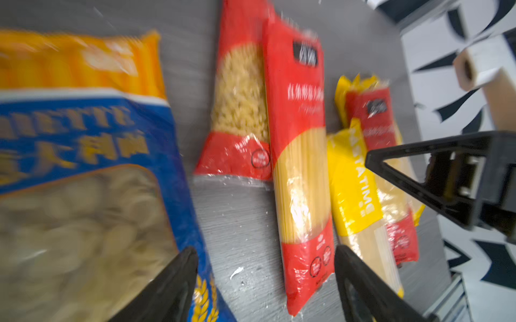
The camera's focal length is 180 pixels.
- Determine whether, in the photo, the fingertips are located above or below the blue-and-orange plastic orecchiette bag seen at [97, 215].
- Below.
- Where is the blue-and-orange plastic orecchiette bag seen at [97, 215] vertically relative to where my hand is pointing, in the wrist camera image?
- Up 1.4cm.
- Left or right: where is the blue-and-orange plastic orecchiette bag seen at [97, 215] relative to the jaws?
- Left.
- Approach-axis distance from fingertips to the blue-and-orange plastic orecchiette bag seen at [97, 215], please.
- 1.4cm.
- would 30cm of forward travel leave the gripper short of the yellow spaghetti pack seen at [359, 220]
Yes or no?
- No.
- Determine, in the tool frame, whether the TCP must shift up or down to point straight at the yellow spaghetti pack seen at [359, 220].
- Down.
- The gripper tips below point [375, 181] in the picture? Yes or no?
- Yes.
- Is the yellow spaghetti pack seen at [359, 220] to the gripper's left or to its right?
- Right.
